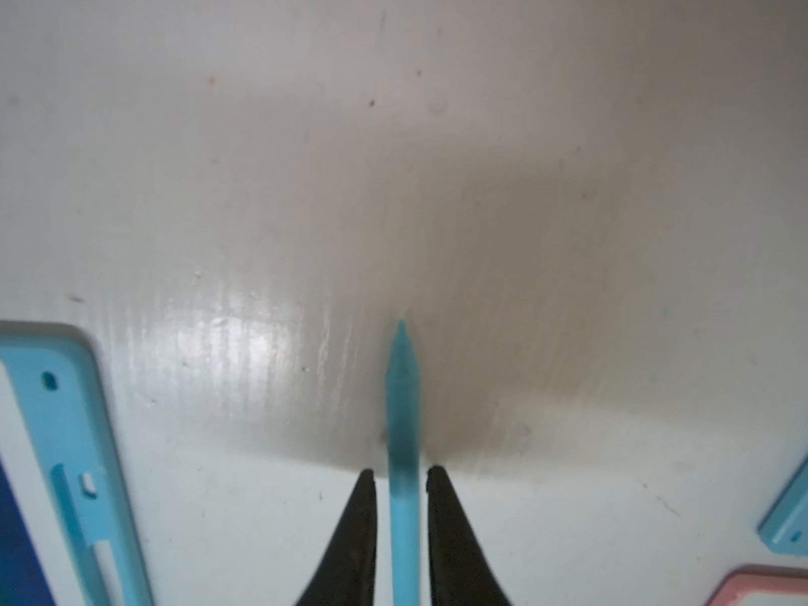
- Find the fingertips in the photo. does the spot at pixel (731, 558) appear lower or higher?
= lower
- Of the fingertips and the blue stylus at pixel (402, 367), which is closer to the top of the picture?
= the blue stylus at pixel (402, 367)
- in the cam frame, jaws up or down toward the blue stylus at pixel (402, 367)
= up
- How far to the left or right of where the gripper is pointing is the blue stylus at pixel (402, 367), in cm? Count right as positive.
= 0.2
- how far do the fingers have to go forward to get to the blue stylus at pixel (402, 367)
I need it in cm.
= 1.5
